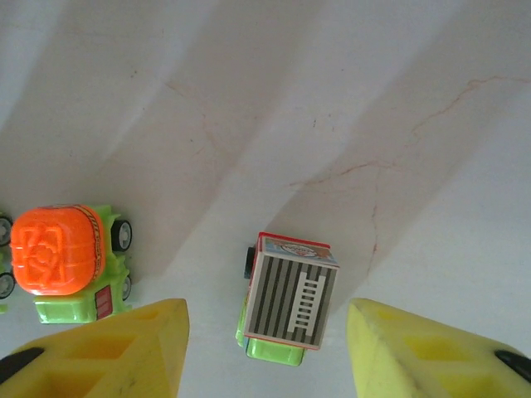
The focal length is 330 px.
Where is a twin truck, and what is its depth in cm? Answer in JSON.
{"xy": [290, 271], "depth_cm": 10.1}
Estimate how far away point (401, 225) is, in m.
0.14
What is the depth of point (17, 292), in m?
0.14
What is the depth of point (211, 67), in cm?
13.1
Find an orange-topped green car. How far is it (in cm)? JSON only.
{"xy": [67, 264], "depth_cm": 10.4}
